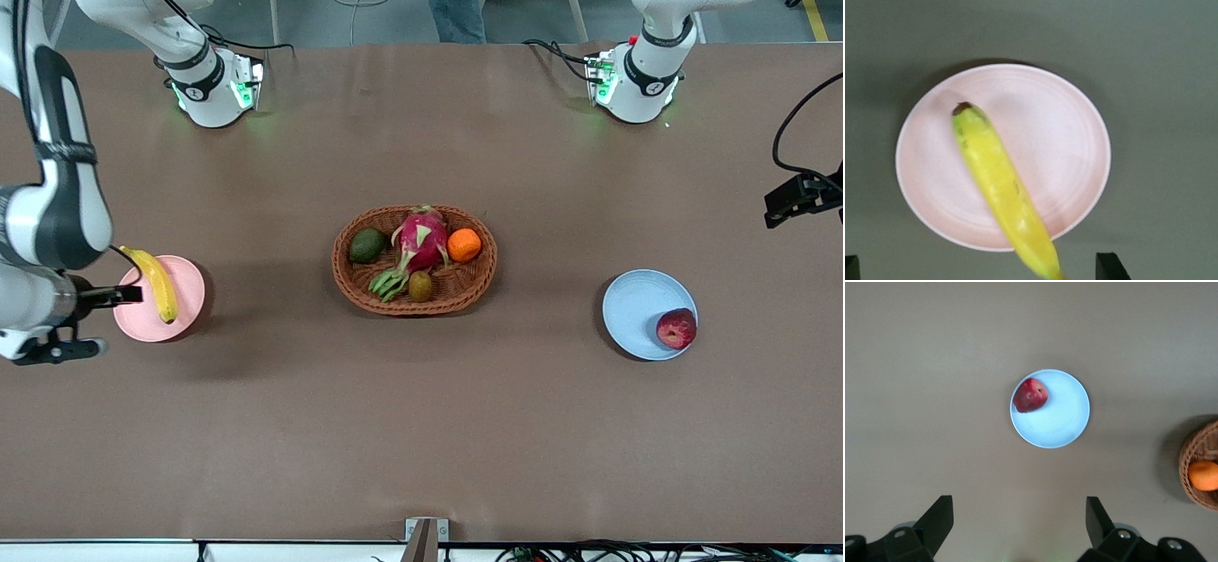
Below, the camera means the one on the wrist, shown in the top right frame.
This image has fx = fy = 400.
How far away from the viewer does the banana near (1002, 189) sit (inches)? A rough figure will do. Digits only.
14

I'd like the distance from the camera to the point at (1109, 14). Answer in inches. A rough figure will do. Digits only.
13

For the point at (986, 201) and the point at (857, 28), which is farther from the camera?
point at (986, 201)

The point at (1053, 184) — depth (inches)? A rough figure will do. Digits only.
16

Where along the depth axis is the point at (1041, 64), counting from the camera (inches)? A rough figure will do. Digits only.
14

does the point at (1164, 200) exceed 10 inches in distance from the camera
Yes.

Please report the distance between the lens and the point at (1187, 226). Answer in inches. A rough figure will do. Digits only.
18

